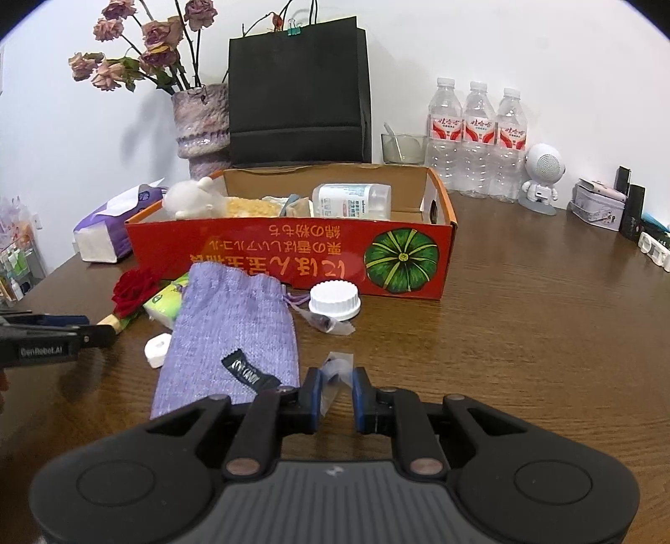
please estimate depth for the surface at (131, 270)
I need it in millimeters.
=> Around 263 mm.
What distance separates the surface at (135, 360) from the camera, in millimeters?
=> Around 211 mm.
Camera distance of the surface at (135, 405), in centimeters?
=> Around 17.5 cm.
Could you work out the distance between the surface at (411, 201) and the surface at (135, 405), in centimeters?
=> Around 42.1 cm.
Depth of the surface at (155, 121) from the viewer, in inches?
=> Around 24.8 in.
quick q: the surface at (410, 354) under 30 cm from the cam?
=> Yes.
